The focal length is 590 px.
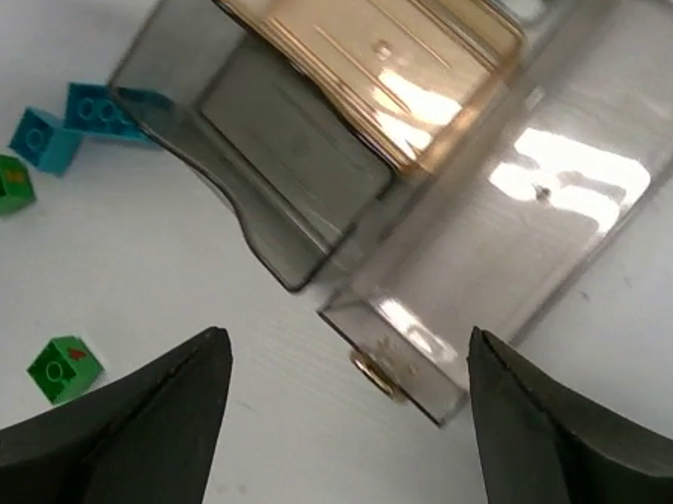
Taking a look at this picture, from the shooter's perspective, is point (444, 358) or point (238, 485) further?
point (238, 485)

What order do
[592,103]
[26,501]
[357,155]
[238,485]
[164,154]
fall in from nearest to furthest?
[26,501] → [592,103] → [357,155] → [238,485] → [164,154]

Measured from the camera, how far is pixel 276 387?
14.14 inches

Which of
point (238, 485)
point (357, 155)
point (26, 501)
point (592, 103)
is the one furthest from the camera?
point (238, 485)

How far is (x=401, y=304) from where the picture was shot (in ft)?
1.09

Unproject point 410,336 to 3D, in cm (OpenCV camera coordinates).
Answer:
(4.2, 4.8, 33.0)

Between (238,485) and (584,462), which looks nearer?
(584,462)

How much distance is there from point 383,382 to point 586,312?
0.11 meters

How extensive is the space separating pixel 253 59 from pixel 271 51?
0.50 inches

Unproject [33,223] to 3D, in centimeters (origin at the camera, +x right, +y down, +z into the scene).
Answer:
(-21.3, -2.0, 43.0)

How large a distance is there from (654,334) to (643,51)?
5.64 inches

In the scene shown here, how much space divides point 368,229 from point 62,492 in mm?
223

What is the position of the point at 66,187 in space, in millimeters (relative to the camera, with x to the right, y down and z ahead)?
(-186, -44, 420)

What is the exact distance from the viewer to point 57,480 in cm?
7.0

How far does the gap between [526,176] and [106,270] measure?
27.9 cm

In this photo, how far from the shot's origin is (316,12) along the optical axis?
1.163 feet

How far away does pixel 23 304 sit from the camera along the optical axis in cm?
43.2

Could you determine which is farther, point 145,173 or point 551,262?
point 145,173

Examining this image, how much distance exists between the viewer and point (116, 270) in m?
0.40

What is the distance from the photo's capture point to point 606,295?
0.965 feet

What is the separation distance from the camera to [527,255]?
1.013ft

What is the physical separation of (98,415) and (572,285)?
0.864 ft

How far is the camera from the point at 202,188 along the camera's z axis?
1.251 feet
